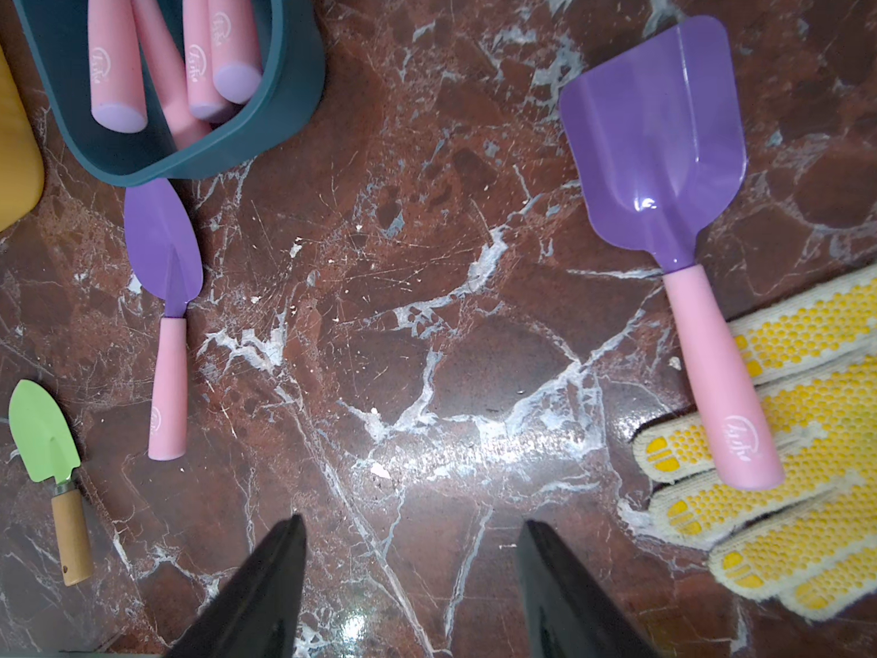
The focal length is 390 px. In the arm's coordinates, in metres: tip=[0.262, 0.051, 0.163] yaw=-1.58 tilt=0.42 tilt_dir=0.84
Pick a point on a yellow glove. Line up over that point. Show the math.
Yellow glove: pixel (856, 415)
Spot straight below the gripper: (493, 354)
Error right in the picture ≈ 0.172 m
Error up in the picture ≈ -0.010 m
Picture right, in the arm's axes = (cos(yaw), sin(yaw)) = (cos(-1.58), sin(-1.58)) = (-0.009, -1.000)
Picture up, in the arm's axes = (-sin(yaw), cos(yaw)) = (1.000, -0.009)
Move = error right × picture right + error up × picture up = 0.172 × (-0.009, -1.000) + (-0.010) × (1.000, -0.009) = (-0.012, -0.172) m
Target = tip + move = (0.262, 0.051) + (-0.012, -0.172) = (0.250, -0.121) m
Distance to move = √((-0.012)² + (-0.172)²) = 0.172 m
Lined up before the move (within 0.02 m)? 0.172 ≥ 0.02, so no
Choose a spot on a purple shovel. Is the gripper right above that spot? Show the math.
Purple shovel: pixel (657, 142)
Spot straight below the gripper: (493, 354)
Error right in the picture ≈ 0.076 m
Error up in the picture ≈ 0.110 m
Picture right, in the arm's axes = (cos(yaw), sin(yaw)) = (cos(-1.58), sin(-1.58)) = (-0.009, -1.000)
Picture up, in the arm's axes = (-sin(yaw), cos(yaw)) = (1.000, -0.009)
Move = error right × picture right + error up × picture up = 0.076 × (-0.009, -1.000) + 0.110 × (1.000, -0.009) = (0.109, -0.077) m
Target = tip + move = (0.262, 0.051) + (0.109, -0.077) = (0.371, -0.026) m
Distance to move = √(0.109² + (-0.077)²) = 0.133 m
Lined up (within 0.02 m)? 0.133 ≥ 0.02, so no
